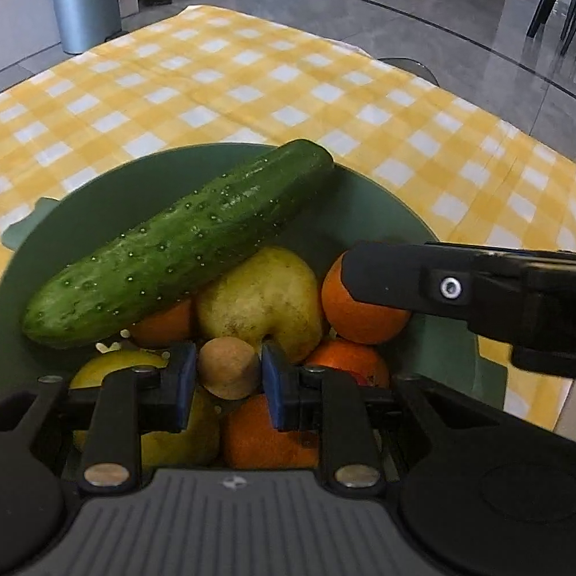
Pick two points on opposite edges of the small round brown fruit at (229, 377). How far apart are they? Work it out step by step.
Actual size: about 2.2 cm
Endpoints: (229, 336), (229, 401)
Size in the image = 401 - 336 = 65 px
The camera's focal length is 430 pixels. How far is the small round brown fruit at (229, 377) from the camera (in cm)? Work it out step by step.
Depth = focal length * actual size / size in the image = 430 * 2.2 / 65 = 14.6 cm
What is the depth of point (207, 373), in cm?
13.7
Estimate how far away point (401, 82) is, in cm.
43.9
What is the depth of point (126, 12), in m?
1.640
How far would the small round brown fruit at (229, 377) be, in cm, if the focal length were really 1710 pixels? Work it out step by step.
Depth = focal length * actual size / size in the image = 1710 * 2.2 / 65 = 57.9 cm
